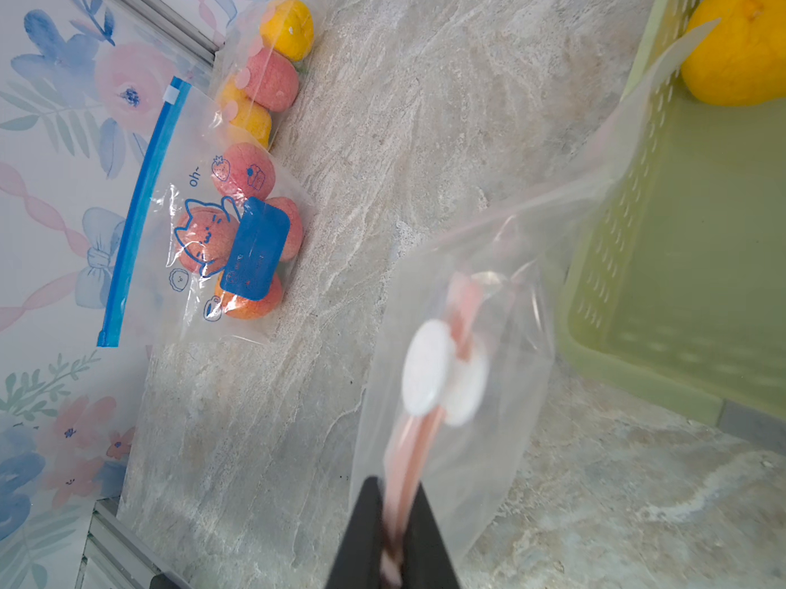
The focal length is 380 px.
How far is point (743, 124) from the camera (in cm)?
22.6
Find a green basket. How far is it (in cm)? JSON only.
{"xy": [761, 300], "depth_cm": 20.6}
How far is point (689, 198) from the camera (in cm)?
23.3
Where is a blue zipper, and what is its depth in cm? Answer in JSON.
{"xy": [177, 92], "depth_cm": 34.5}
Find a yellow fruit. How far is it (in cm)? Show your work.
Position in the image: (286, 31)
Opposite edges: (277, 51), (304, 4)
Size in pixels = √((304 − 277)² + (51 − 4)²) = 54 px
True size ≈ 6.2 cm
Distance = focal length × true size / size in pixels = 380 × 6.2 / 54 = 43.6 cm
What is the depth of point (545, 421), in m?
0.25
